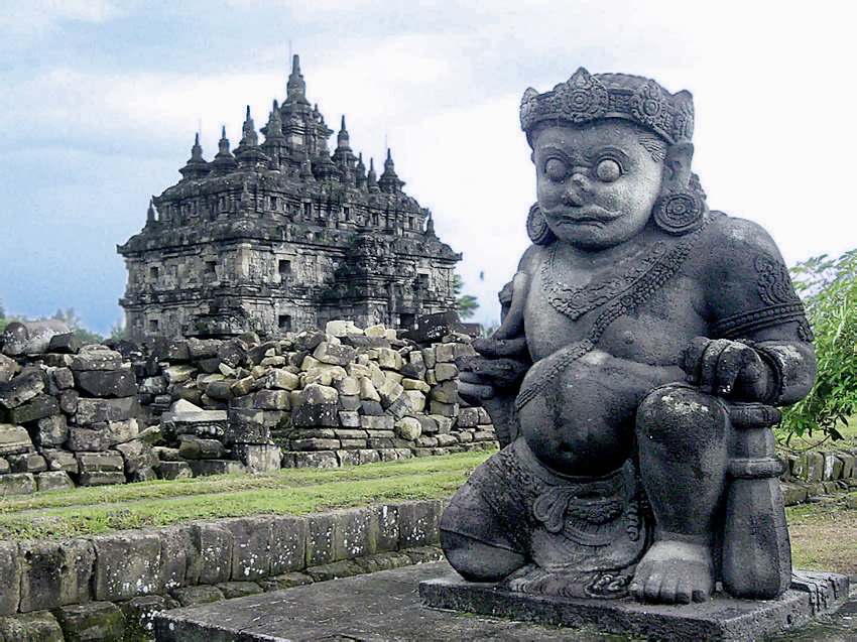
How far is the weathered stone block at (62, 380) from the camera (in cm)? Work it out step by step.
Edge pixels: (47, 380), (74, 380)
Physical size ≈ 24.9 cm
Size in the image = 74 − 47 = 27 px
Focal length ≈ 990 px
Distance = focal length × physical size ÷ size in the image = 990 × 24.9 ÷ 27 = 913.0 cm
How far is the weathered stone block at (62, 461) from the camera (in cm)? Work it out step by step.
Edge pixels: (43, 456), (77, 461)
Physical size ≈ 31.8 cm
Size in the image = √((77 − 43)² + (461 − 456)²) = 34 px
Distance = focal length × physical size ÷ size in the image = 990 × 31.8 ÷ 34 = 925.9 cm
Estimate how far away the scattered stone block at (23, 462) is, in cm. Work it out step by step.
Edge pixels: (9, 465), (46, 461)
Physical size ≈ 33.4 cm
Size in the image = √((46 − 9)² + (465 − 461)²) = 37 px
Distance = focal length × physical size ÷ size in the image = 990 × 33.4 ÷ 37 = 893.7 cm
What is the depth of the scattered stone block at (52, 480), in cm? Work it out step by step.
Edge pixels: (37, 486), (73, 482)
Physical size ≈ 32.3 cm
Size in the image = √((73 − 37)² + (486 − 482)²) = 36 px
Distance = focal length × physical size ÷ size in the image = 990 × 32.3 ÷ 36 = 888.2 cm
